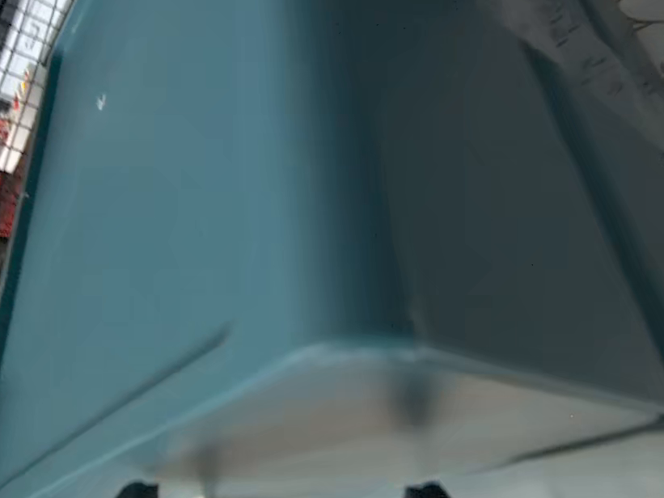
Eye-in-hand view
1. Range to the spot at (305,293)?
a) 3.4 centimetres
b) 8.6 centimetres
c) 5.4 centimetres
c) 5.4 centimetres
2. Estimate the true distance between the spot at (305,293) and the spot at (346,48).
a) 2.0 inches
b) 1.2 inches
b) 1.2 inches
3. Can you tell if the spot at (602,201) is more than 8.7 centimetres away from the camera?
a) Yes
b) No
a) Yes
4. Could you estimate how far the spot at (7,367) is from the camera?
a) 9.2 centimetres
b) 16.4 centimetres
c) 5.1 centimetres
b) 16.4 centimetres
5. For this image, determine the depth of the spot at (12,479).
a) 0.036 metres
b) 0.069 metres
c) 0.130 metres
c) 0.130 metres
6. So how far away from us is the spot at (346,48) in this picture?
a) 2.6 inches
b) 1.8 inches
a) 2.6 inches
